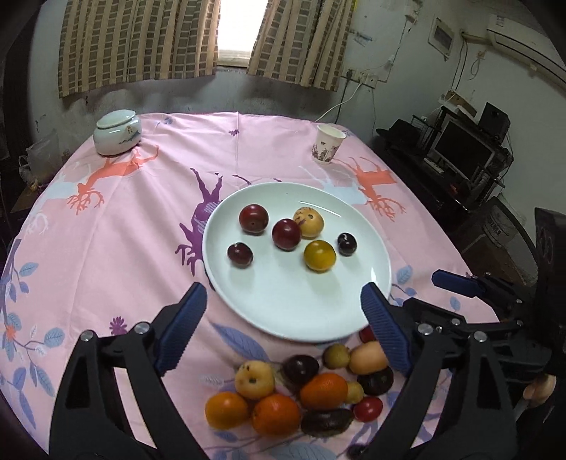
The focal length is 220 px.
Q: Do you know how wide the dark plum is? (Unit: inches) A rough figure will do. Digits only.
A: 1
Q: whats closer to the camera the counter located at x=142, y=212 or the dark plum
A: dark plum
